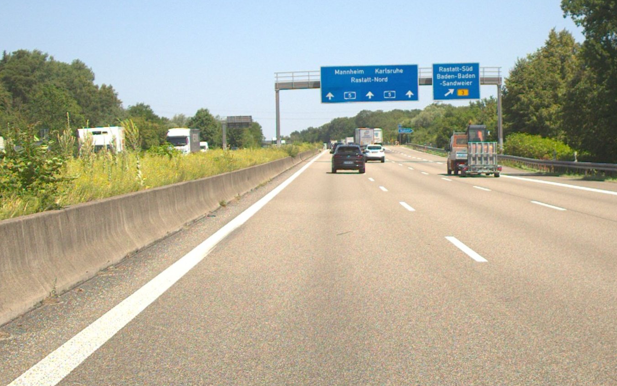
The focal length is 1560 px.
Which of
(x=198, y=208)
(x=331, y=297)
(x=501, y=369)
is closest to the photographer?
(x=501, y=369)

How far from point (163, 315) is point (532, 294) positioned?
4213mm

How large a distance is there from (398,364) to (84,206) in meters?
8.51

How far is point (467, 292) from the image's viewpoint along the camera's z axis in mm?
16646

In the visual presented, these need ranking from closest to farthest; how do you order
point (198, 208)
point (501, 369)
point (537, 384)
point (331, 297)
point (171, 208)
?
point (537, 384), point (501, 369), point (331, 297), point (171, 208), point (198, 208)

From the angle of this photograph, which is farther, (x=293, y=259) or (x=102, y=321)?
(x=293, y=259)

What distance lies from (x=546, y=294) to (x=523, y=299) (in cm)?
67

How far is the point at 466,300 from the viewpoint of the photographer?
51.9 ft

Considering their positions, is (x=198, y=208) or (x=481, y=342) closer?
(x=481, y=342)

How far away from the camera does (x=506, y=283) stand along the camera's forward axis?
701 inches

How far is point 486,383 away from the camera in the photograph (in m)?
10.3

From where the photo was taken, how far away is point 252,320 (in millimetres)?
13975

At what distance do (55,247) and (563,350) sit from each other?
20.8 feet

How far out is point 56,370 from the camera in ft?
35.3

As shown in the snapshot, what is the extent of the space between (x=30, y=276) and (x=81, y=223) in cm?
313

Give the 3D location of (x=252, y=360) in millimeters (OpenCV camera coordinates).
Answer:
(-400, 1198, 11298)

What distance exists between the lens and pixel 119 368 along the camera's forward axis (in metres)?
10.9

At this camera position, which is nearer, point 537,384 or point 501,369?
point 537,384

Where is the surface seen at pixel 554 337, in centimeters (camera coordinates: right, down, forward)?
(199, 116, 1261)

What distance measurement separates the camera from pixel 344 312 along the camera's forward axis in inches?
575

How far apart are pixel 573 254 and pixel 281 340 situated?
1069 centimetres

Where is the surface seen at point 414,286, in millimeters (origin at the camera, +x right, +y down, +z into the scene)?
(1176, 1031, 17337)

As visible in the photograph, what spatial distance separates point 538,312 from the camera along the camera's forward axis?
14604mm
